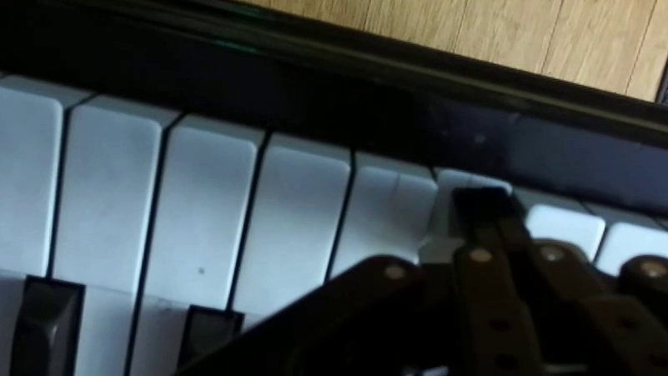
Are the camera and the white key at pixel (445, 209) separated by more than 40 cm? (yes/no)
No.

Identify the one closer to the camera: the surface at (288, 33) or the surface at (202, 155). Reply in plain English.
That would be the surface at (202, 155).

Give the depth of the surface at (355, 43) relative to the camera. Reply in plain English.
It's 19.0 cm away.

